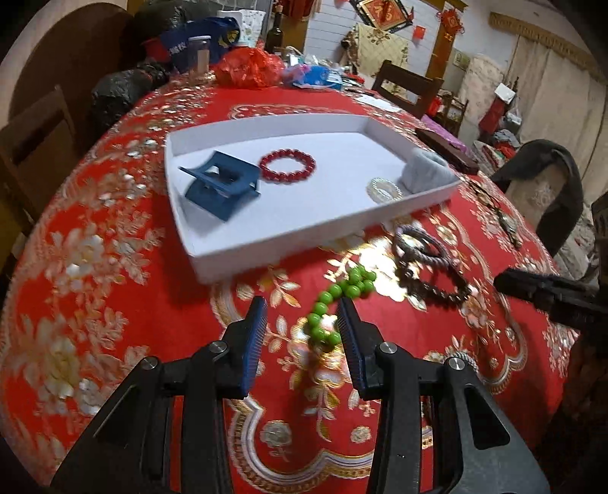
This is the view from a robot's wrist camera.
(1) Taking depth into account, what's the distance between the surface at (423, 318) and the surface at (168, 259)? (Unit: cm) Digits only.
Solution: 20.2
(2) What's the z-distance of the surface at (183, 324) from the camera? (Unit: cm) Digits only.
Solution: 13.1
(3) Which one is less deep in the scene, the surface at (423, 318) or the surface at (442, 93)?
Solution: surface at (423, 318)
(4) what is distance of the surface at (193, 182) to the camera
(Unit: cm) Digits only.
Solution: 19.8
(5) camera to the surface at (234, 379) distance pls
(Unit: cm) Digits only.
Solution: 6.6
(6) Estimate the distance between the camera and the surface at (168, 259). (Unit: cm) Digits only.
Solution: 16.0
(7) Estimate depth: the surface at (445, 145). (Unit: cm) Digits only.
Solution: 40.9
